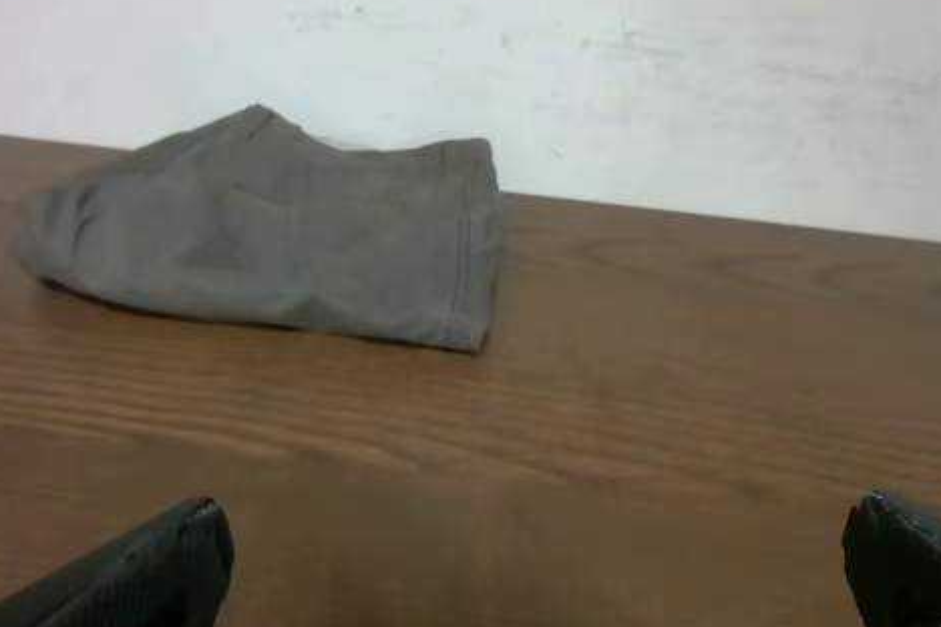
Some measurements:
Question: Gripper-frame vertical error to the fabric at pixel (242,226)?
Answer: Down: 7.3 cm

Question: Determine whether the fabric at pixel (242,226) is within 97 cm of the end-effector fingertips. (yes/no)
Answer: Yes

